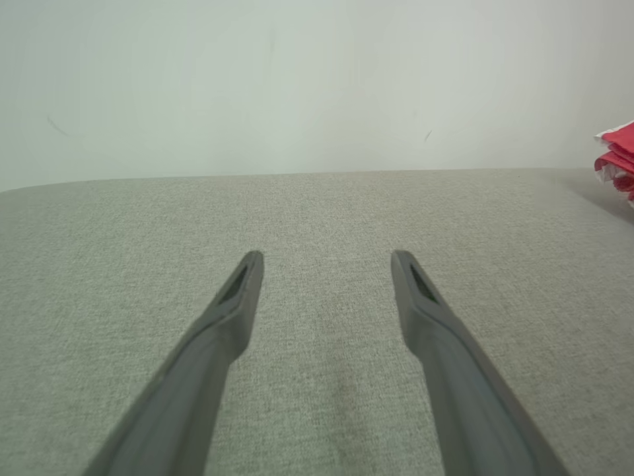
point column 27, row 237 camera depth: 0.233 metres.
camera-to-point column 440, row 187 distance: 0.323 metres.
point column 478, row 123/point column 329, row 439 closer to camera: Point column 329, row 439.
